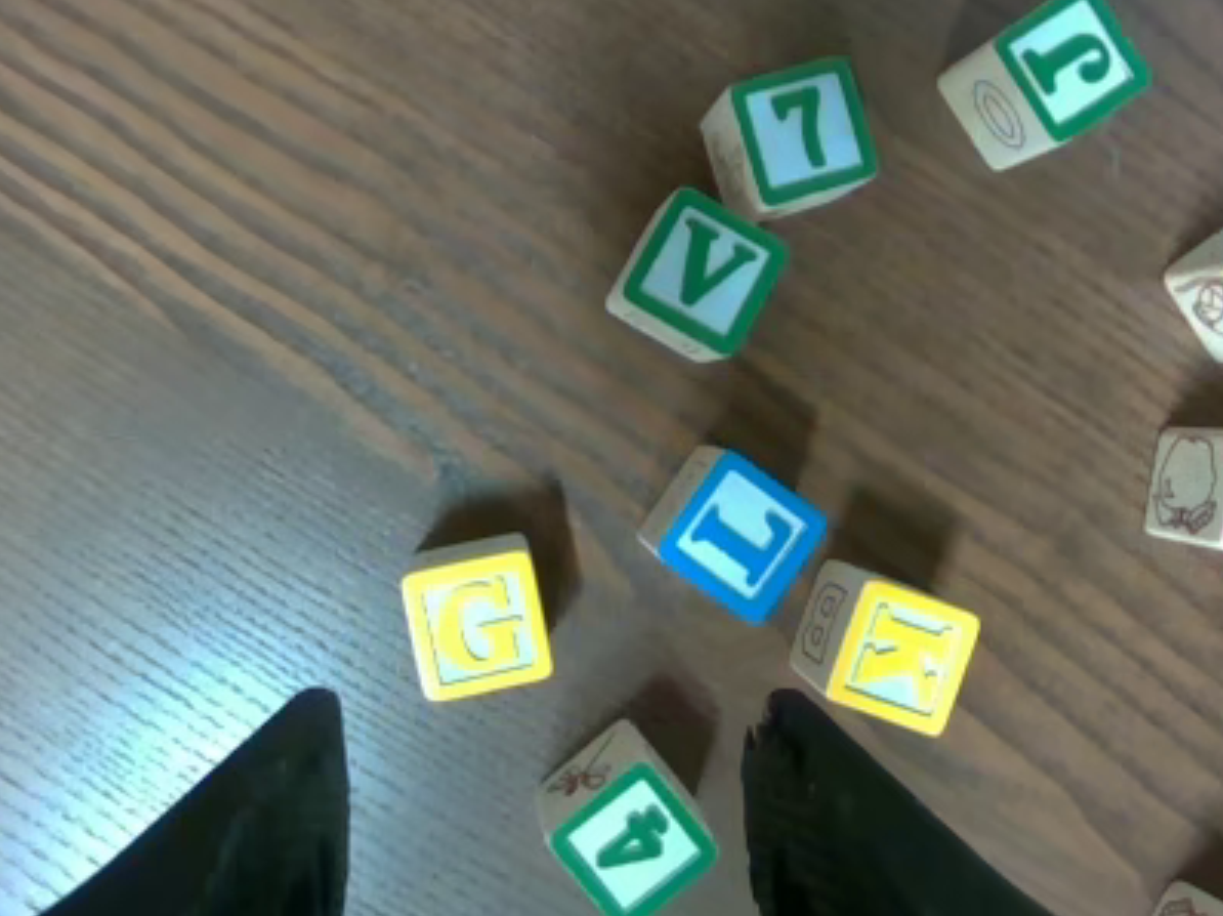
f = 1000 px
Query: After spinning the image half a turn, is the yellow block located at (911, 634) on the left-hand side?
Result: yes
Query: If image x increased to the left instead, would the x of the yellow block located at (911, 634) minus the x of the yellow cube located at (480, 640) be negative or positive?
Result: negative
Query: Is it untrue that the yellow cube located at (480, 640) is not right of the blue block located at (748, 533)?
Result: no
